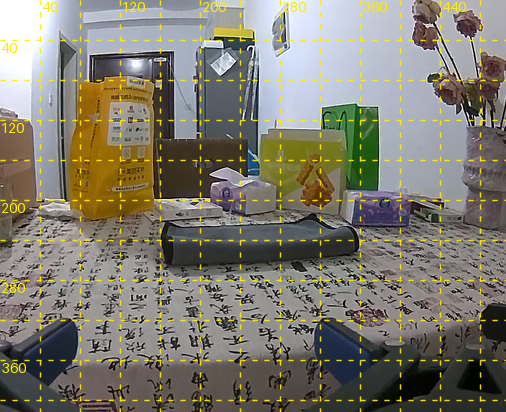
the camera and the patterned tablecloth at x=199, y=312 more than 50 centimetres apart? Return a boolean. false
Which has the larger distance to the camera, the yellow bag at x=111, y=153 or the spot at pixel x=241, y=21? the spot at pixel x=241, y=21
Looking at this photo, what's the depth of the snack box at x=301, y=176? 87.3 centimetres
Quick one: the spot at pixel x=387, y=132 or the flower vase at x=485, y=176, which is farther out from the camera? the spot at pixel x=387, y=132
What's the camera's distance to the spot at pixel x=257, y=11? 318.0 centimetres
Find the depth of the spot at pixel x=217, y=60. 329.6 centimetres
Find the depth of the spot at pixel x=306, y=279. 45.5 centimetres
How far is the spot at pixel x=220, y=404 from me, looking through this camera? 27.1 centimetres
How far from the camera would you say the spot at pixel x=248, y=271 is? 47.7 centimetres
